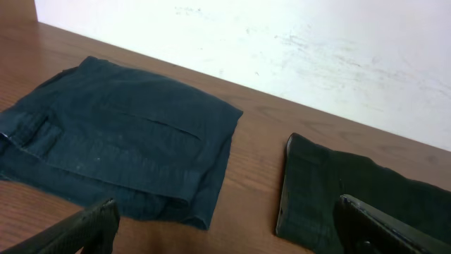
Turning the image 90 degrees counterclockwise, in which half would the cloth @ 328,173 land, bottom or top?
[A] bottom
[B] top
B
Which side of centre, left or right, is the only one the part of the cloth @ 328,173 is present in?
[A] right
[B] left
A
